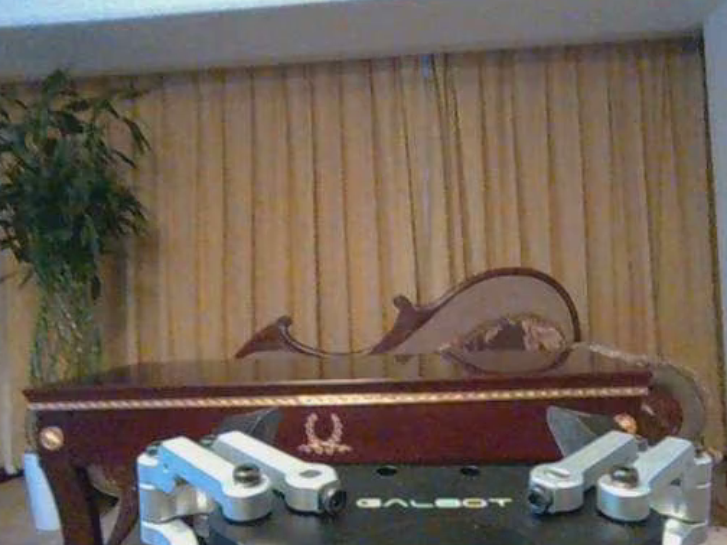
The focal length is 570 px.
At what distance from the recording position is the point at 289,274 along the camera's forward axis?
3.232 m

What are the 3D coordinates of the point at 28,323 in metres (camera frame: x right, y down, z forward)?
(-1.941, 0.299, 3.323)

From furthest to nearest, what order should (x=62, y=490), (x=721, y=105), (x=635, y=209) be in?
(x=635, y=209) > (x=721, y=105) > (x=62, y=490)

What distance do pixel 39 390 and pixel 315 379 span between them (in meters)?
0.534

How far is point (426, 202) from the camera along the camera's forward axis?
317.2 cm

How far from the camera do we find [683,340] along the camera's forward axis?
2.990 m

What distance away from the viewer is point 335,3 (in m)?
2.508

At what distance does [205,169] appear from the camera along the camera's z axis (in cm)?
331.7

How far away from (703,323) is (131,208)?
3077mm

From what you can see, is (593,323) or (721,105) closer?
(721,105)

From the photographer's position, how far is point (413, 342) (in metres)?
2.593

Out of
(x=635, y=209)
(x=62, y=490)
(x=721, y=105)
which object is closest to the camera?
(x=62, y=490)

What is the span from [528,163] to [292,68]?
4.786 feet

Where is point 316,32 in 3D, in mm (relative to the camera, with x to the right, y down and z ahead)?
(-227, -1174, 2792)

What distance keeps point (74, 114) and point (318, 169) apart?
1288 mm

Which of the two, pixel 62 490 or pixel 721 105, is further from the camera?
pixel 721 105

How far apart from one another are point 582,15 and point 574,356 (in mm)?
2116

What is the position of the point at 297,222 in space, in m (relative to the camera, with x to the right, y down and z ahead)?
(-0.370, -0.282, 3.240)

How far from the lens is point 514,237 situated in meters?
3.124

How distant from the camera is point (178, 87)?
3.368 metres

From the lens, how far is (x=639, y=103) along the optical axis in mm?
3095

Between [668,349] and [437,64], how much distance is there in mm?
2042

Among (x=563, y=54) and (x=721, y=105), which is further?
(x=563, y=54)
